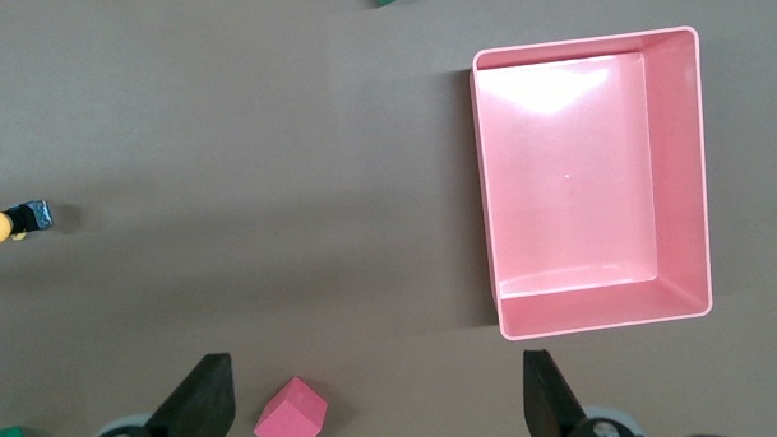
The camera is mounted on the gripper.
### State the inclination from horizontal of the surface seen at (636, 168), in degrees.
about 0 degrees

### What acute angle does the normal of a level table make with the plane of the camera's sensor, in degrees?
about 78 degrees

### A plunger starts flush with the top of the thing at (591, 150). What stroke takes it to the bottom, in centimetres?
about 8.7 cm

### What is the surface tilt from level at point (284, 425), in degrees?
about 1 degree

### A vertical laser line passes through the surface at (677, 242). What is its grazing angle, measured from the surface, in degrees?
about 9 degrees

